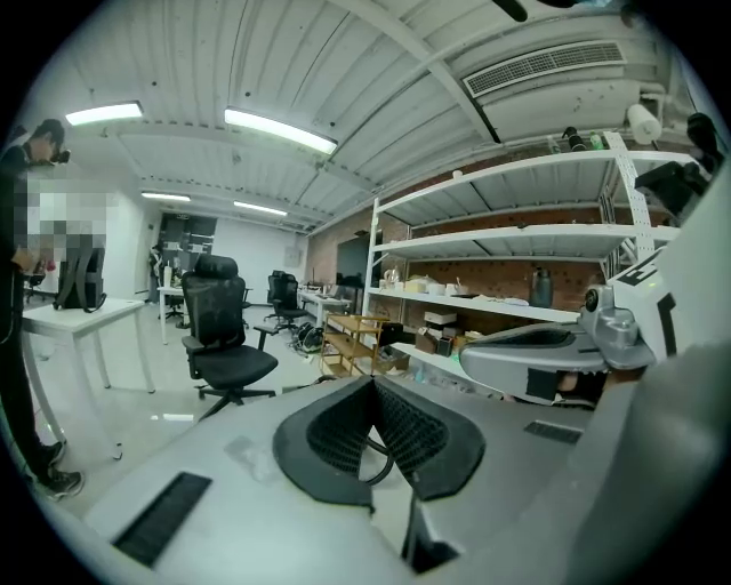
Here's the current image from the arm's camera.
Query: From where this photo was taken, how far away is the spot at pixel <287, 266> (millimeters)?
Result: 5058 mm.
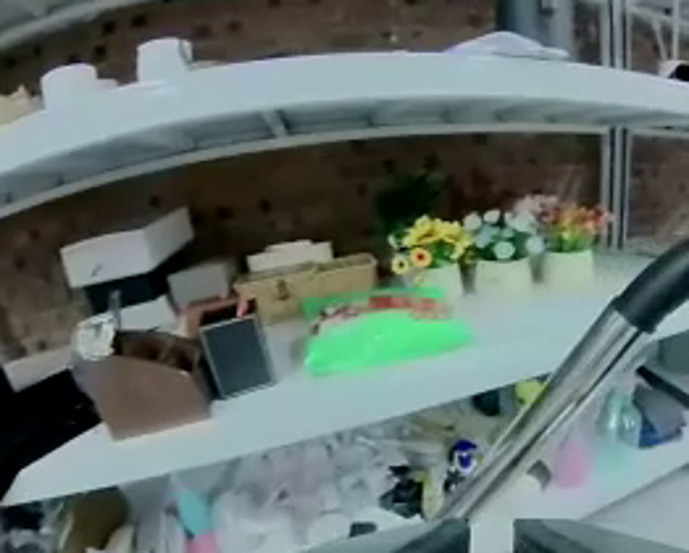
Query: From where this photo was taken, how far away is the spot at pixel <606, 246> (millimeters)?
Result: 1099 mm.
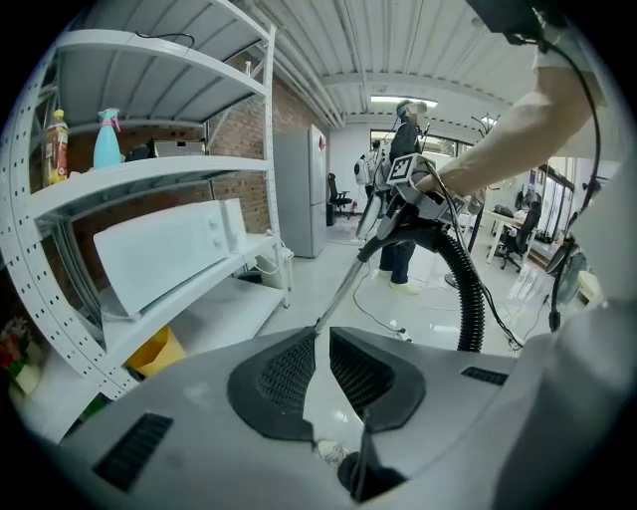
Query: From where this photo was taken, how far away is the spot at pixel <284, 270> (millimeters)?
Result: 1063 mm.
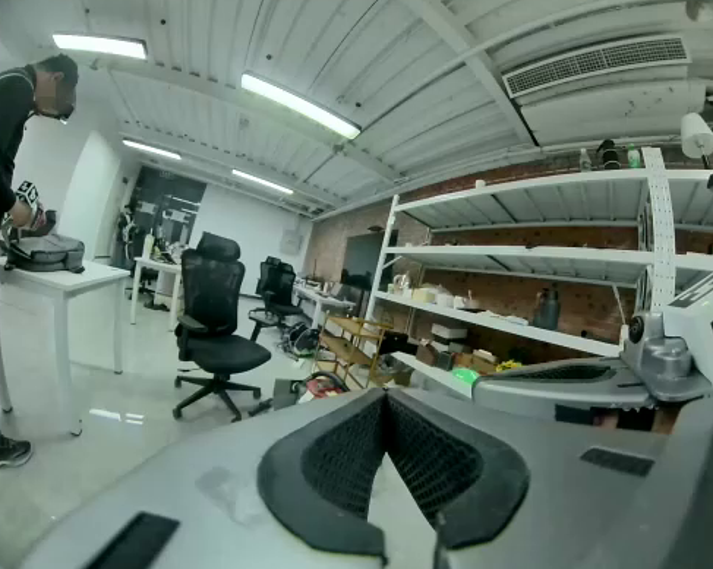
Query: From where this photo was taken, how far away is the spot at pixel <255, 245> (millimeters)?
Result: 5281 mm.
